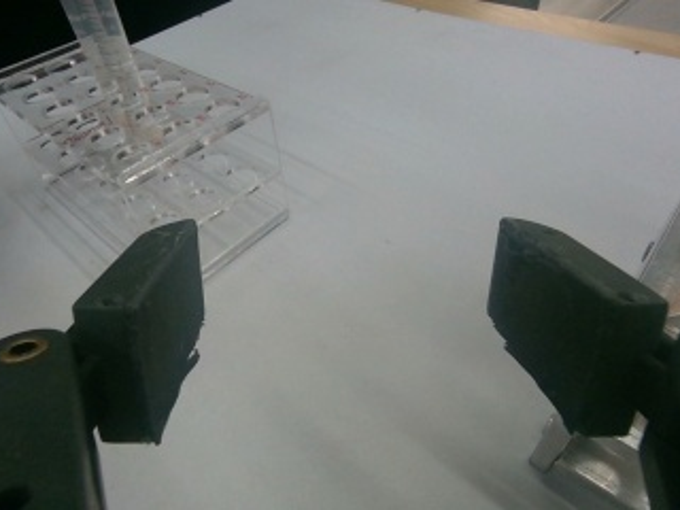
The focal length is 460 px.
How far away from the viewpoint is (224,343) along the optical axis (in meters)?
0.207

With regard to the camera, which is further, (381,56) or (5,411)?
(381,56)

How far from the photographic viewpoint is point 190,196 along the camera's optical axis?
0.762ft

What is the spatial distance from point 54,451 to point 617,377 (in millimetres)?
78

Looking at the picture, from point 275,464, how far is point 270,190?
0.161 metres

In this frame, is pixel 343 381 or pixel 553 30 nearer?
pixel 343 381

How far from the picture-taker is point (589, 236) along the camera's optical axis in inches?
9.43

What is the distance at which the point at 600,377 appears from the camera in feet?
0.241

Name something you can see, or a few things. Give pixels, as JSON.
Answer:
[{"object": "clear rack", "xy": [185, 139]}]

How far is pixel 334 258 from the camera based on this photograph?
0.784 ft

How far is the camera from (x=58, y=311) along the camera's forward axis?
224 mm

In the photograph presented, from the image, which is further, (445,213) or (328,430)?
(445,213)

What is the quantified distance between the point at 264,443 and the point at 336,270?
91 millimetres

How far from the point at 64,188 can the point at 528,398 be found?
0.968 ft

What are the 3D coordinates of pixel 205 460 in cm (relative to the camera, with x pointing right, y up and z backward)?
(-5.1, -7.7, -17.1)

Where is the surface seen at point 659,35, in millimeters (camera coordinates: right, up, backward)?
(288, 199, -432)

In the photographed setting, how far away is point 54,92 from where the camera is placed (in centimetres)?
23.9

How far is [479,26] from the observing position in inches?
16.77
